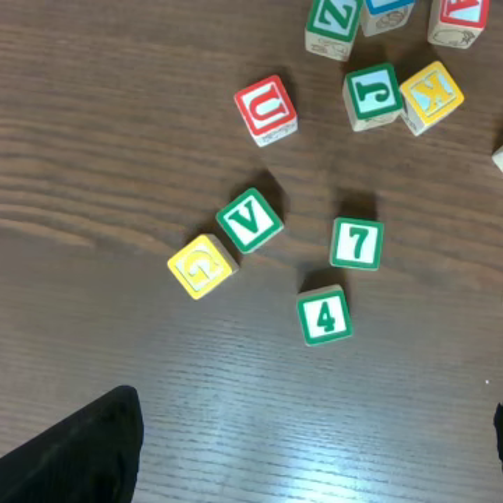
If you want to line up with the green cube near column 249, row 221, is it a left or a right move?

left

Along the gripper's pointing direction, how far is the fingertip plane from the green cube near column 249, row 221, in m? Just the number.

0.188

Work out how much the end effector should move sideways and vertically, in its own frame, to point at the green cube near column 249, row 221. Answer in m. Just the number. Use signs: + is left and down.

+0.041, +0.034

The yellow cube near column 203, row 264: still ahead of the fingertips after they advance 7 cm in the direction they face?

yes

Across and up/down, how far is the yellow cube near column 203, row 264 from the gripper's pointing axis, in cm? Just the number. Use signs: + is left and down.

+6.9, +5.8

